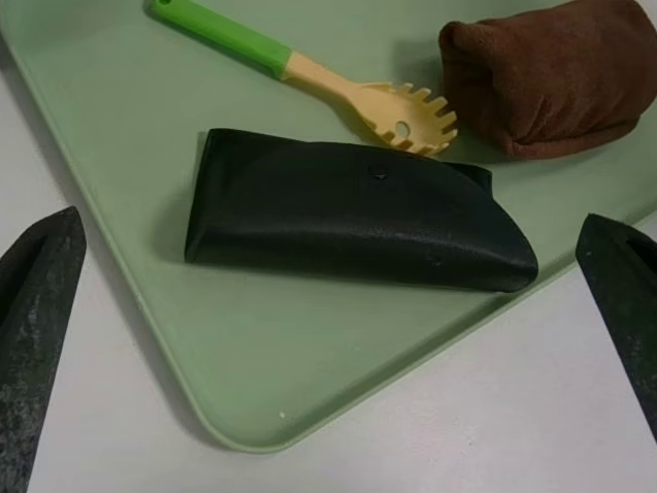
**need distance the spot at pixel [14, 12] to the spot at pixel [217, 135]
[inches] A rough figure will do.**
Roughly 5 inches.

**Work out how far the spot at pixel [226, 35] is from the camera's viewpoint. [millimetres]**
Around 348 millimetres.

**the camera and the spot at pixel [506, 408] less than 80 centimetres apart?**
Yes

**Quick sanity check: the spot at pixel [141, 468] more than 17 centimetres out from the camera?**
Yes

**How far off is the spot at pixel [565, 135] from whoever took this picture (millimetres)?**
The depth is 390 millimetres.

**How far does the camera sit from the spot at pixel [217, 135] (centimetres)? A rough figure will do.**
Its depth is about 33 centimetres.

